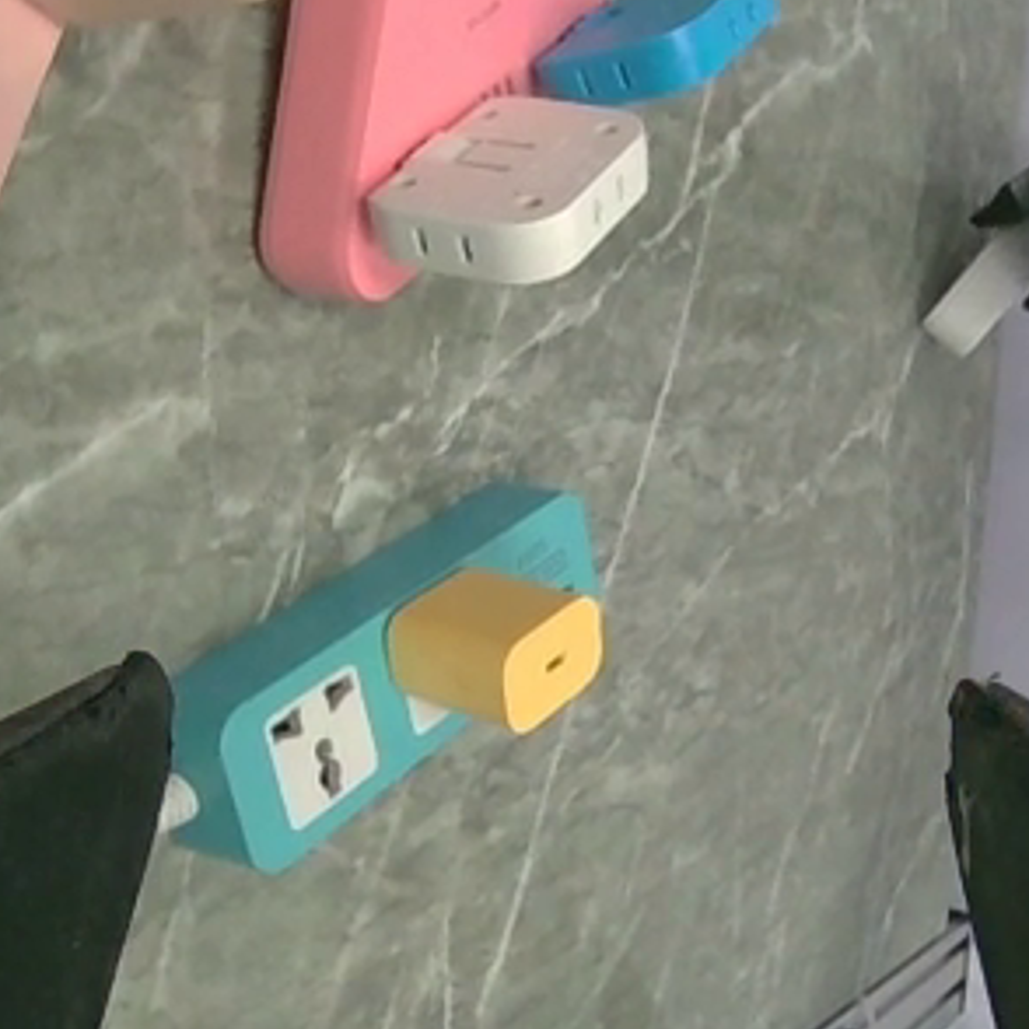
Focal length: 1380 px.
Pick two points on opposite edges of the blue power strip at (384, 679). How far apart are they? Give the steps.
Actual size ≈ 5.7 cm
Edge pixels: (316, 589), (437, 747)
Size in the image = √((437 − 316)² + (747 − 589)²) = 199 px
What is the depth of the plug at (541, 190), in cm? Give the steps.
Actual size ≈ 6.7 cm
Edge pixels: (376, 190), (645, 190)
Size in the image = 645 − 376 = 269 px
Distance = focal length × actual size ÷ size in the image = 1380 × 6.7 ÷ 269 = 34.4 cm
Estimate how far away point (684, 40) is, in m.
0.36
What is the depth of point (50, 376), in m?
0.32
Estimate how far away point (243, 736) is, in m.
0.34
